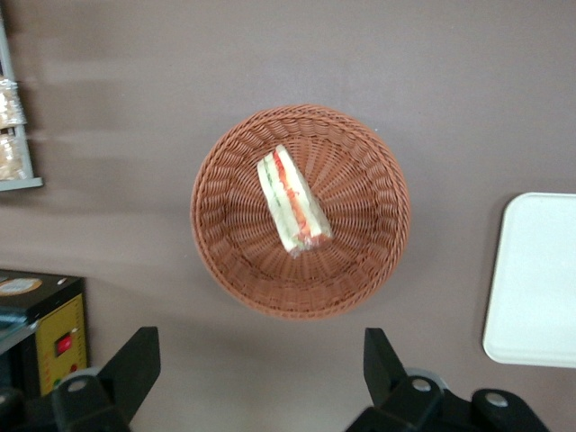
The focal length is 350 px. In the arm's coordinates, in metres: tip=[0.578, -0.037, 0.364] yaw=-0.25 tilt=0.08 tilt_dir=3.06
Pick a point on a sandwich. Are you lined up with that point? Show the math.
Sandwich: pixel (292, 201)
Going straight down, the gripper lands at: (296, 228)
Offset right in the picture ≈ -0.005 m
Offset up in the picture ≈ 0.029 m
Picture right, in the arm's axes = (cos(yaw), sin(yaw)) = (cos(-0.25), sin(-0.25)) = (0.969, -0.247)
Picture up, in the arm's axes = (-sin(yaw), cos(yaw)) = (0.247, 0.969)
Move = offset right × picture right + offset up × picture up = -0.005 × (0.969, -0.247) + 0.029 × (0.247, 0.969) = (0.002, 0.029) m
Goal = tip + move = (0.578, -0.037) + (0.002, 0.029) = (0.580, -0.008) m
Length of the move = √(0.002² + 0.029²) = 0.029 m
Lined up (within 0.02 m)? 0.029 ≥ 0.02, so no
